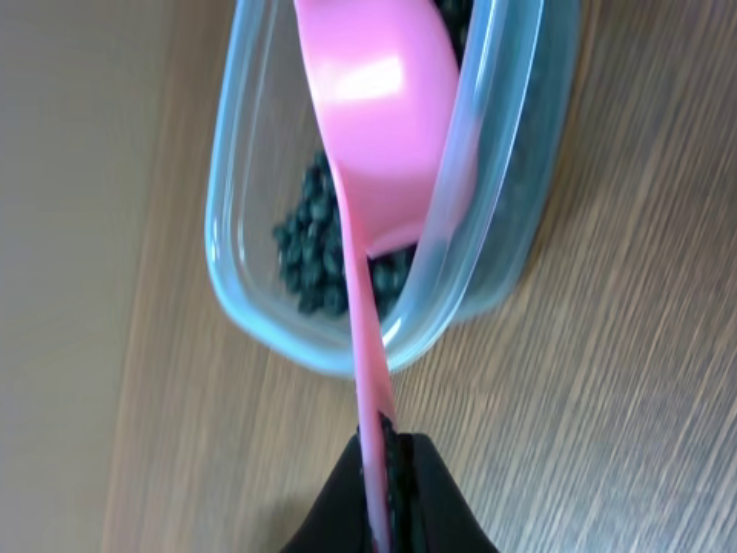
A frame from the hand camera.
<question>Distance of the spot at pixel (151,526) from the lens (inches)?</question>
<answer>About 16.1 in.</answer>
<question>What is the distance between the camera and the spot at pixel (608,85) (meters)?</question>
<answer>About 0.156 m.</answer>
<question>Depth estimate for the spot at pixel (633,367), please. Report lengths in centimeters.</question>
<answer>About 14.6 cm.</answer>
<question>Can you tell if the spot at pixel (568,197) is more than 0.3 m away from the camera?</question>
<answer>No.</answer>
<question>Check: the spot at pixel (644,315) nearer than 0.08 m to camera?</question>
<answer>No.</answer>
